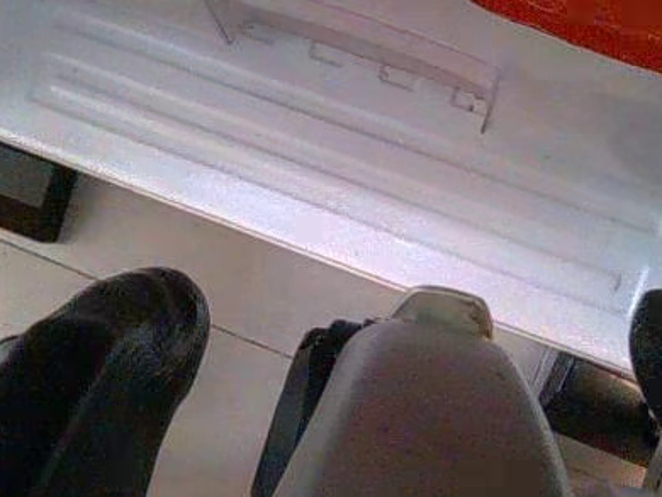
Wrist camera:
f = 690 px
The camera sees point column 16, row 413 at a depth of 0.063 metres.
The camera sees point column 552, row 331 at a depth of 0.398 metres.
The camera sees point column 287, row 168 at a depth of 0.400 metres.
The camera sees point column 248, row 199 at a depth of 0.414 metres.
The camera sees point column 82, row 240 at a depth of 0.616 metres.
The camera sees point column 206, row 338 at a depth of 0.111 metres.
